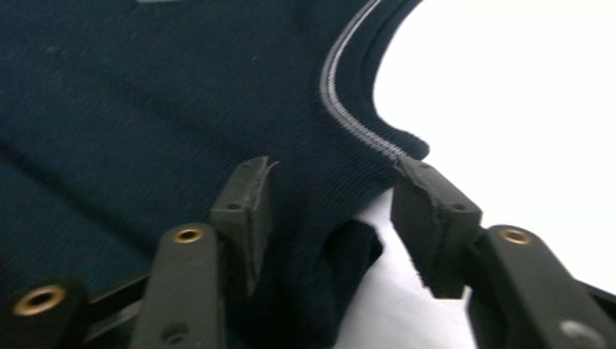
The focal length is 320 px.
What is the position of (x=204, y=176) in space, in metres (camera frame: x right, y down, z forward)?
(-0.050, 0.001, 0.152)

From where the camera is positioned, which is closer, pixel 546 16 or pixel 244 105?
pixel 244 105

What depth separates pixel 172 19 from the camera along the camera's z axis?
22.6 centimetres

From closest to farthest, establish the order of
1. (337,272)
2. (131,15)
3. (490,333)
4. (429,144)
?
1. (490,333)
2. (337,272)
3. (429,144)
4. (131,15)

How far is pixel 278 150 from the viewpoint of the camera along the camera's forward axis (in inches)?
6.40

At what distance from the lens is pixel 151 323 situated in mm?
48

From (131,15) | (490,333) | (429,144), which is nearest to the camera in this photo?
(490,333)

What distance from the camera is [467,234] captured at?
0.073 meters

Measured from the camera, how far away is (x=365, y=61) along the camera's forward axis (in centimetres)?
19.5

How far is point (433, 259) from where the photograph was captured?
0.077 metres

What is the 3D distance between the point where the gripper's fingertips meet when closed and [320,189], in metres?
0.026

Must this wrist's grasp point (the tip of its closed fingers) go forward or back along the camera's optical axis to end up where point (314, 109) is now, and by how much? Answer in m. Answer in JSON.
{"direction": "forward", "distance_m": 0.059}

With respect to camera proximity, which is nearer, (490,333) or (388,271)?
(490,333)

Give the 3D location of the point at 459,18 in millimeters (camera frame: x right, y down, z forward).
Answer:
(115, -118, 238)

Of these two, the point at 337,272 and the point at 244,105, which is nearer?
the point at 337,272

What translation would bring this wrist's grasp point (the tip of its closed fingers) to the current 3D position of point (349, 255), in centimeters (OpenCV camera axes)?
(0.7, 2.5, 1.0)

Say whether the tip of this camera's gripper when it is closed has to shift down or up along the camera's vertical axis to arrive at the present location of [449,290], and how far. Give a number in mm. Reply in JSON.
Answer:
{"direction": "down", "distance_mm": 23}

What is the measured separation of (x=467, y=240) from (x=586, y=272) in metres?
0.099

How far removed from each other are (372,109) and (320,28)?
0.249ft

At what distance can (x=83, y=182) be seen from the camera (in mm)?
156

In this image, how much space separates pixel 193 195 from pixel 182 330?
103 mm

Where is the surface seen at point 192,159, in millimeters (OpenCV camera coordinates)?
(-58, -8, 160)

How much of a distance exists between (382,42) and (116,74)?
17.0 centimetres

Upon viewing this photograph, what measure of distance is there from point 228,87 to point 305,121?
0.053 m

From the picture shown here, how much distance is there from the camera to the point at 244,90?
7.24 inches

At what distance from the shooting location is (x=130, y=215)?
0.459 feet

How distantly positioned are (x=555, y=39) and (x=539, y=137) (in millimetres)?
99
